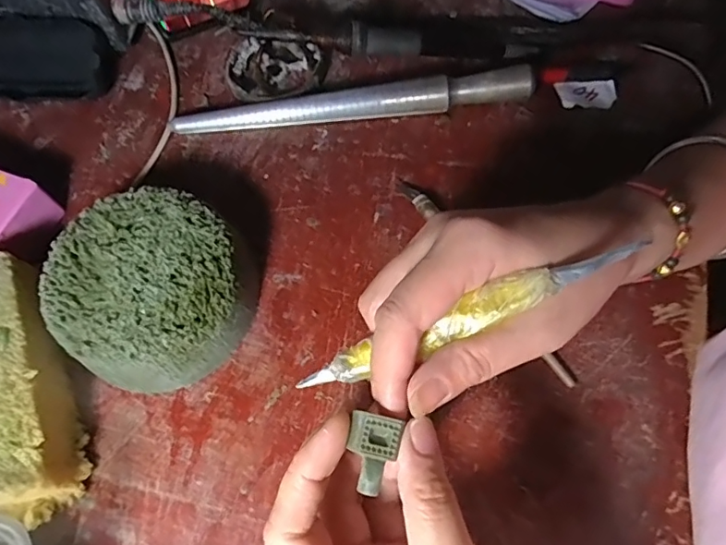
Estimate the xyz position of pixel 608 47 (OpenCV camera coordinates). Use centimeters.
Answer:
(17.9, -16.4, 37.5)

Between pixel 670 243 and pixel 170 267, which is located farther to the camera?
pixel 170 267

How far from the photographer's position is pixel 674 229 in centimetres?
23.2

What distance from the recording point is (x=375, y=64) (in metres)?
0.371

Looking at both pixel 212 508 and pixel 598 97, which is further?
pixel 598 97

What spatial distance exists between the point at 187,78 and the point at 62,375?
0.728 ft

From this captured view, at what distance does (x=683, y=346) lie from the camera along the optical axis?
11.36 inches

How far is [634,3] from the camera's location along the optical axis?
1.288ft

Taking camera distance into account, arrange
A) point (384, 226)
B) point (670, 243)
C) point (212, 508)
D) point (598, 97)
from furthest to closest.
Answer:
point (598, 97), point (384, 226), point (212, 508), point (670, 243)

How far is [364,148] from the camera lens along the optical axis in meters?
0.347

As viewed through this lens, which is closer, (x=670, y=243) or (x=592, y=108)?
(x=670, y=243)

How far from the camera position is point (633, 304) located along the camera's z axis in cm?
29.8

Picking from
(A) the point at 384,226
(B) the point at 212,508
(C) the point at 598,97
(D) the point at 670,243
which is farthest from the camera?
(C) the point at 598,97

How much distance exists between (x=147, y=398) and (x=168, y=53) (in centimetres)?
25.5

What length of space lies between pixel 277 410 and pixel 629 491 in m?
0.185

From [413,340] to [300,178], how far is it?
17.8 centimetres

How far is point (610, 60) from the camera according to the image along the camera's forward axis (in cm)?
37.1

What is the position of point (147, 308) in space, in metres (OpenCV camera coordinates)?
(-0.108, 0.018, 0.258)

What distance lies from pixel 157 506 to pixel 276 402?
0.253ft

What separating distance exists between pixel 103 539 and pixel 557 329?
24.0cm

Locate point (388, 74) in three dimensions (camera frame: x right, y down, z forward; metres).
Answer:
(0.019, -0.145, 0.377)

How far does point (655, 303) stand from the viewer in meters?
0.299

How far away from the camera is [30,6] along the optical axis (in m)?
0.343
